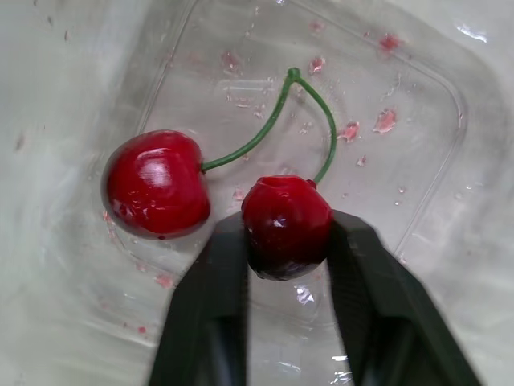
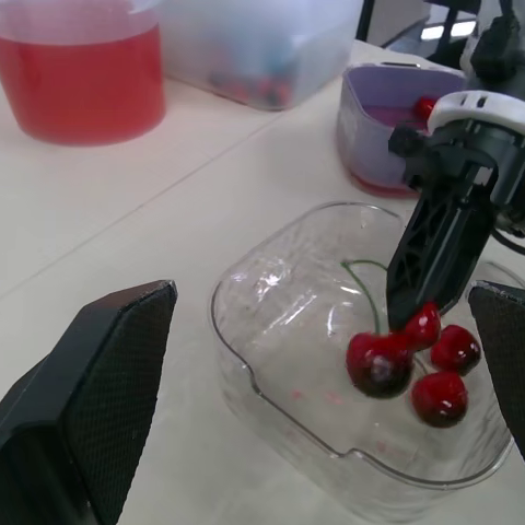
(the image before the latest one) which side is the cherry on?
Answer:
Left.
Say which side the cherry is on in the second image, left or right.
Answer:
Right.
